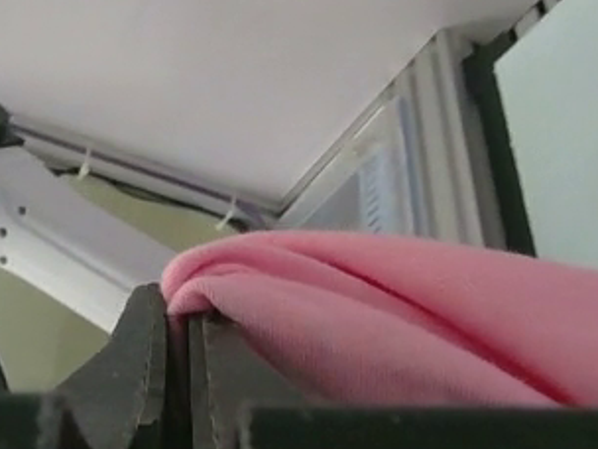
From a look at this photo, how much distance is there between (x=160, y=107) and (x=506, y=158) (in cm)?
31.0

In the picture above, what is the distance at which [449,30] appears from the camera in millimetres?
640

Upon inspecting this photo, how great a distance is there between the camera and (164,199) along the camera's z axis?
0.748m

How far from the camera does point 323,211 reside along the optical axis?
28.99 inches

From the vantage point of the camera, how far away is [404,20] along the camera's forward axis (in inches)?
24.83

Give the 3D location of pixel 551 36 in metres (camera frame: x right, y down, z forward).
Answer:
(0.172, -0.131, 0.537)

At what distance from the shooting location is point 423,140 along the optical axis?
0.613 meters

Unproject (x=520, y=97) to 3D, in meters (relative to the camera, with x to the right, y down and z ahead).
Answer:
(0.153, -0.092, 0.551)

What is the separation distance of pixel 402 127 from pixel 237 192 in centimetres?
21.3

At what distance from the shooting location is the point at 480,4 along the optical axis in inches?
24.47

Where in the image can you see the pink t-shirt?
(494, 341)

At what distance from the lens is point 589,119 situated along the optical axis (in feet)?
1.596

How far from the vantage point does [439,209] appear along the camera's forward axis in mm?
574

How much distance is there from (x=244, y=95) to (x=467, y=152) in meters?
0.217

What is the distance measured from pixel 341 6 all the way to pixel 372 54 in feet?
0.195
